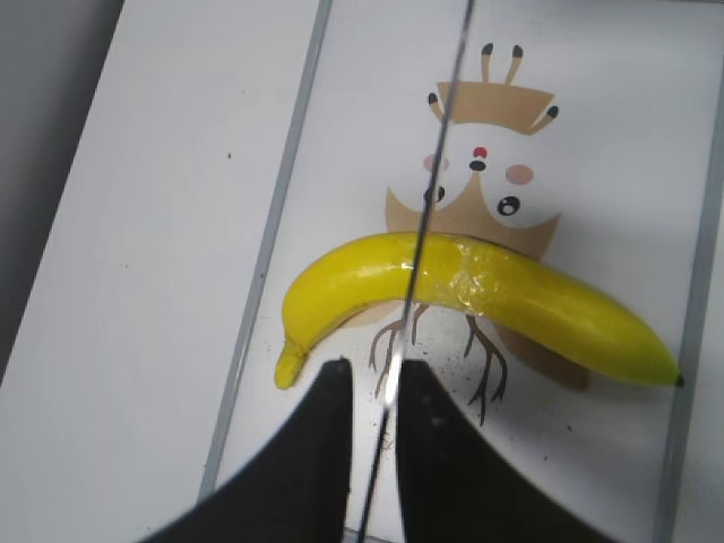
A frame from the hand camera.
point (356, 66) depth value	31.6 cm
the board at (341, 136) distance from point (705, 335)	20.7 cm
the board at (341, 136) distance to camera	31.2 cm
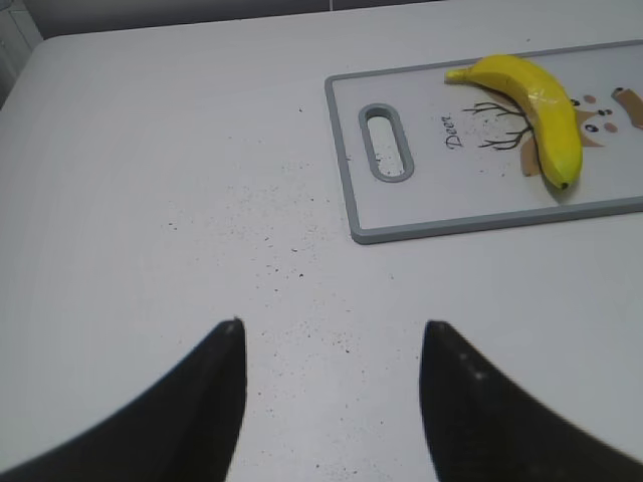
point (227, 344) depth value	10.2 cm
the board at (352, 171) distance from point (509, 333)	19.4 cm
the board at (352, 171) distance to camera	45.3 cm
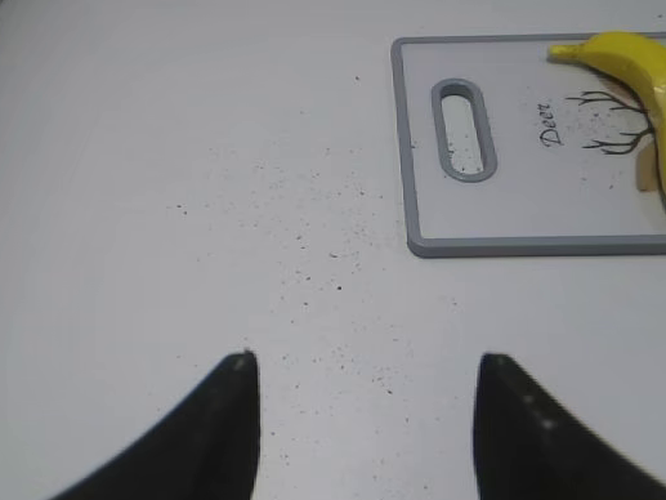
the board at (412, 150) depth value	45.6 cm
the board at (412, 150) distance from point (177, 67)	21.7 cm
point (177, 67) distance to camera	53.0 cm
